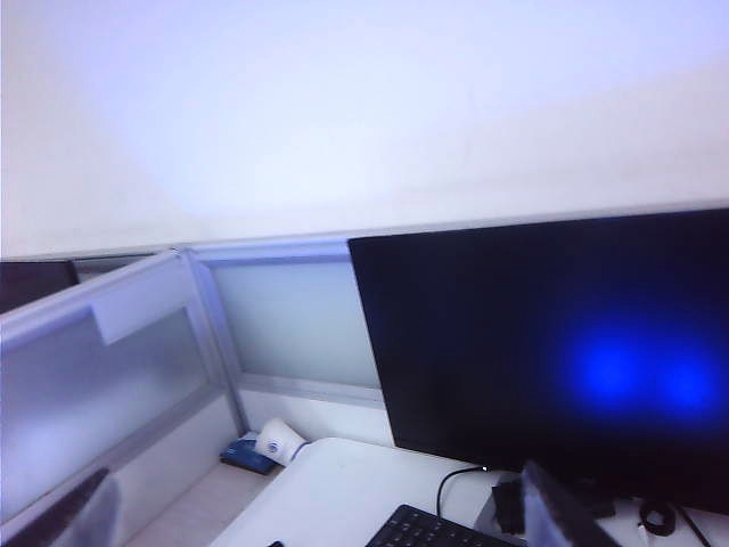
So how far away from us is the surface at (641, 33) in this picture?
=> Approximately 557 millimeters.
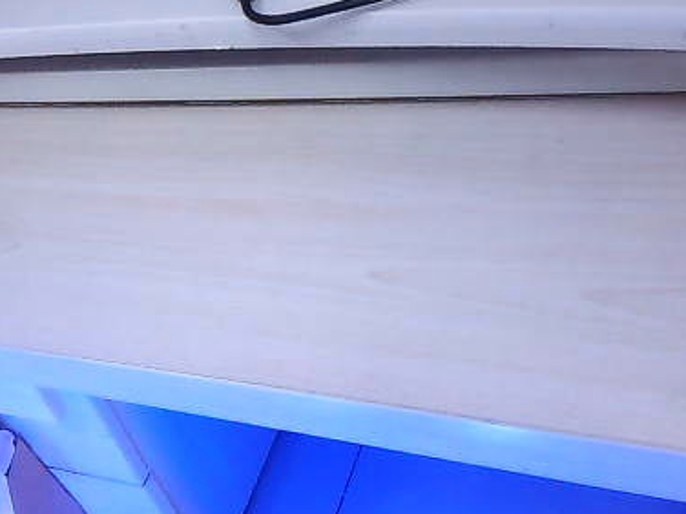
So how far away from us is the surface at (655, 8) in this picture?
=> Approximately 297 millimeters.
